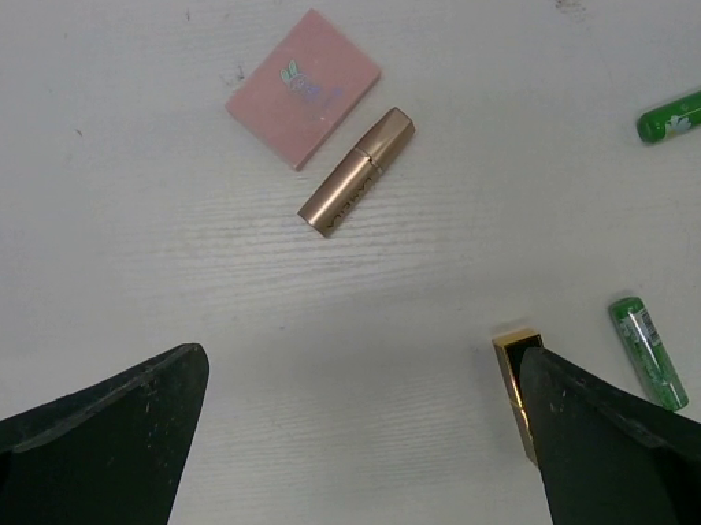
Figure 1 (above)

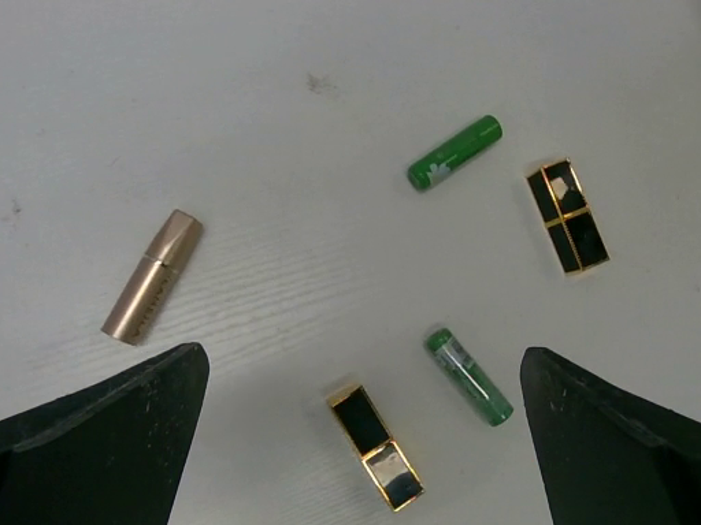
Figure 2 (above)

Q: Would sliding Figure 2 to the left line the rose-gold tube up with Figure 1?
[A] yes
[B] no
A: B
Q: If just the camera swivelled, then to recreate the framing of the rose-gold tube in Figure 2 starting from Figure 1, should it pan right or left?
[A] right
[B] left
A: A
